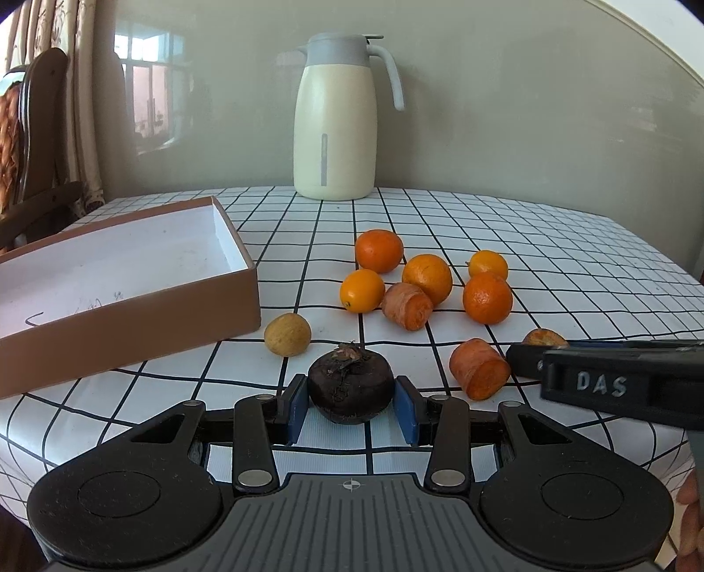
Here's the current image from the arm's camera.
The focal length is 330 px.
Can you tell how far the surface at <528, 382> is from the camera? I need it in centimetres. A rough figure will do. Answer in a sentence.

The surface at <528, 382> appears at a camera distance of 18 cm.

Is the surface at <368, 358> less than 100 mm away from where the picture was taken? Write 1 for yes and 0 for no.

0

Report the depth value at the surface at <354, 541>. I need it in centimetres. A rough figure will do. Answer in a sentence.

In this image, the depth of the surface at <354, 541> is roughly 4 cm.

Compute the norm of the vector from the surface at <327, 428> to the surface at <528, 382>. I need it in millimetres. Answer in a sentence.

Taking depth into account, the surface at <327, 428> and the surface at <528, 382> are 125 mm apart.

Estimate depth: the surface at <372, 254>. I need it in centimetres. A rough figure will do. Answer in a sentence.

The range from the camera to the surface at <372, 254> is 27 cm.

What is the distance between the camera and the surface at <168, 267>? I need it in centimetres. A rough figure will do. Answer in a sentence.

Looking through the camera, the surface at <168, 267> is about 28 cm away.

